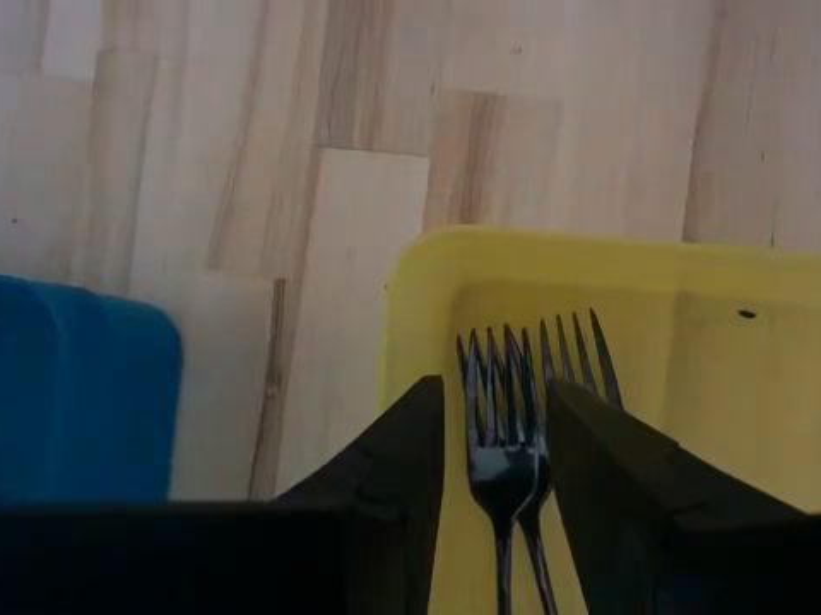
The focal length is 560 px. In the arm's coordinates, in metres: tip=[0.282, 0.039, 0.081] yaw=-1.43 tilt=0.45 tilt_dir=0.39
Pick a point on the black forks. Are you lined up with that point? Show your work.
Black forks: pixel (510, 426)
Where the gripper would land: (517, 387)
Gap right in the picture ≈ -0.003 m
Gap up in the picture ≈ -0.013 m
Picture right, in the arm's axes = (cos(yaw), sin(yaw)) = (cos(-1.43), sin(-1.43)) = (0.140, -0.990)
Picture up, in the arm's axes = (-sin(yaw), cos(yaw)) = (0.990, 0.140)
Move = gap right × picture right + gap up × picture up = -0.003 × (0.140, -0.990) + (-0.013) × (0.990, 0.140) = (-0.013, 0.001) m
New position = tip + move = (0.282, 0.039) + (-0.013, 0.001) = (0.269, 0.040) m
Length of the move = √((-0.013)² + 0.001²) = 0.013 m
Lined up (within 0.02 m)? 0.013 < 0.02, so yes
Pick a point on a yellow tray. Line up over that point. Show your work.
Yellow tray: pixel (797, 342)
Where the gripper would land: (517, 387)
Gap right in the picture ≈ 0.098 m
Gap up in the picture ≈ 0.014 m
Picture right, in the arm's axes = (cos(yaw), sin(yaw)) = (cos(-1.43), sin(-1.43)) = (0.140, -0.990)
Picture up, in the arm's axes = (-sin(yaw), cos(yaw)) = (0.990, 0.140)
Move = gap right × picture right + gap up × picture up = 0.098 × (0.140, -0.990) + 0.014 × (0.990, 0.140) = (0.028, -0.095) m
New position = tip + move = (0.282, 0.039) + (0.028, -0.095) = (0.310, -0.056) m
Length of the move = √(0.028² + (-0.095)²) = 0.099 m
Lined up before moving (within 0.02 m)? 0.099 ≥ 0.02, so no
